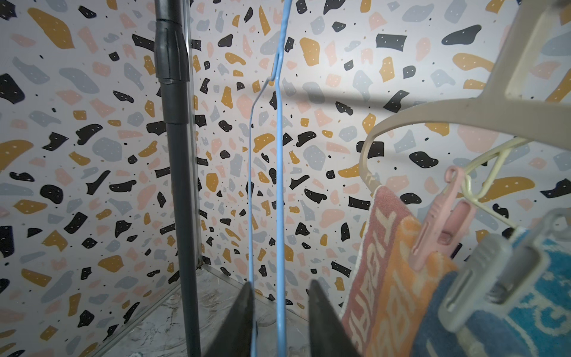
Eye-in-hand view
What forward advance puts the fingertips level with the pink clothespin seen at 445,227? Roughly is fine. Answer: Roughly 0.05 m ahead of the tips.
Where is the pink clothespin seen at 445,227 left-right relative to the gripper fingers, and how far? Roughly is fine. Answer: Should be 0.12 m right.
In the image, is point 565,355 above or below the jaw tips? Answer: In the image, point 565,355 is below the jaw tips.
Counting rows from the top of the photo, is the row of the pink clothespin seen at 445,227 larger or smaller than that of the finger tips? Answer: The row number is smaller for the pink clothespin seen at 445,227.
